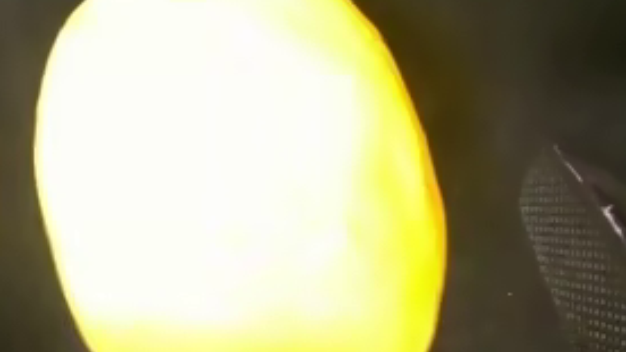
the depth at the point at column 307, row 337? 107 millimetres
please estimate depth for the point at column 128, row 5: 94 millimetres
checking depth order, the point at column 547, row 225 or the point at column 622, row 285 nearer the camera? the point at column 622, row 285
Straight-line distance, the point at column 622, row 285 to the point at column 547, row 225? 24 millimetres
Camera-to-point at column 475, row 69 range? 147 millimetres
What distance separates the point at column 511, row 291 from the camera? 168 millimetres
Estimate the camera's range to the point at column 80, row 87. 97 millimetres
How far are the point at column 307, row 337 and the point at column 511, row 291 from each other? 75 millimetres
